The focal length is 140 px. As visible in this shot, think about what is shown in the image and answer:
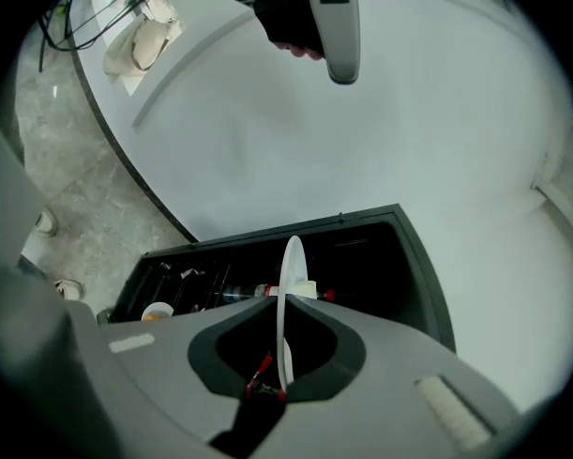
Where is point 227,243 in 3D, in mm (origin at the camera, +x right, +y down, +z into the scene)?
(-139, 33, 317)

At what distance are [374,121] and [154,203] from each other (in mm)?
1110

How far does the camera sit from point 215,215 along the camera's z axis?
0.67 meters

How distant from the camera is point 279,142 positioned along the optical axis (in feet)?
1.32

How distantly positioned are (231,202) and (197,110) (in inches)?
14.93

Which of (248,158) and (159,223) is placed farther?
(159,223)

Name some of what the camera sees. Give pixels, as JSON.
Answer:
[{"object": "plate", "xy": [289, 273]}, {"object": "block", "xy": [307, 289]}]

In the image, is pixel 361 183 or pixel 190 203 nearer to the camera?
pixel 361 183

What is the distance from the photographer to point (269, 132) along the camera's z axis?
384mm

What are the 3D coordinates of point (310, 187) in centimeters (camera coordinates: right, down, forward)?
(8.9, -15.4, 50.2)

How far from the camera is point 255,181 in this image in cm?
51.3

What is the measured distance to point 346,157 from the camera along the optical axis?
40.8 centimetres

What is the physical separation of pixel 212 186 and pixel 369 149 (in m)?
0.60

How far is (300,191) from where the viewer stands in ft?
1.71

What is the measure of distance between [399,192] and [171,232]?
123.9 centimetres

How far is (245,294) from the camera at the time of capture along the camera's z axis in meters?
0.41

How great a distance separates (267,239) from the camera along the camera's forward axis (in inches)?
10.92

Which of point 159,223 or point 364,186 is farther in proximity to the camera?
point 159,223
